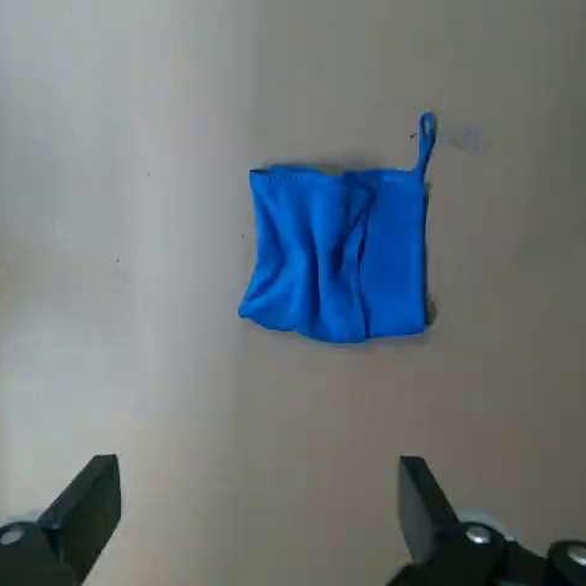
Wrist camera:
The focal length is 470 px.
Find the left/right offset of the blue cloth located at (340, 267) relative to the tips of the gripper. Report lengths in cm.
Right: 5.1 cm.
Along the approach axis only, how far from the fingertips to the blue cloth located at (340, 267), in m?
Approx. 0.256 m.
